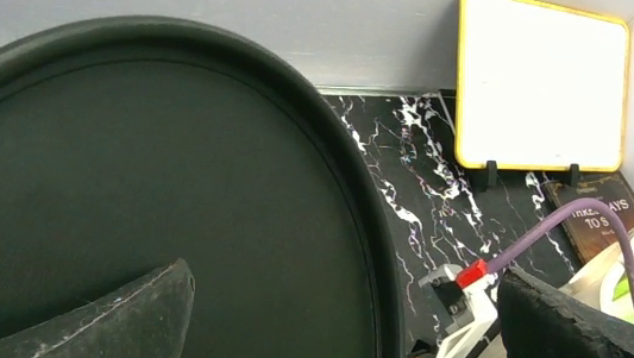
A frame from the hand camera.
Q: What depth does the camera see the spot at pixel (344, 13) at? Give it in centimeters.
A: About 58.0 centimetres
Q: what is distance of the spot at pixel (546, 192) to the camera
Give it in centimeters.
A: About 67.2 centimetres
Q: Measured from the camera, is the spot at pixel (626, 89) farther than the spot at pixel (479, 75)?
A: Yes
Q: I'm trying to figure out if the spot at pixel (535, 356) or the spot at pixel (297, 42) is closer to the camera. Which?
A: The spot at pixel (535, 356)
